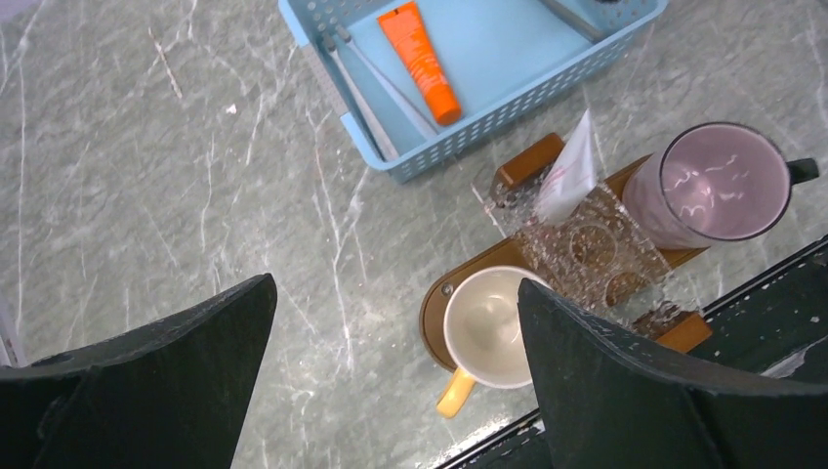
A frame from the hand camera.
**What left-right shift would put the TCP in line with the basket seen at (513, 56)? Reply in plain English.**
Best guess: 10.9 cm to the right.

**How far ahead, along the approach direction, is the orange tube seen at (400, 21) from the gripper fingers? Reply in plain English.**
About 38.6 cm along the axis.

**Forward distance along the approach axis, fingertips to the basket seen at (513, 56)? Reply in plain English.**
35.2 cm in the pointing direction.

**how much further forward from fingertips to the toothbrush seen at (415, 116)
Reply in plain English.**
Looks like 29.5 cm.

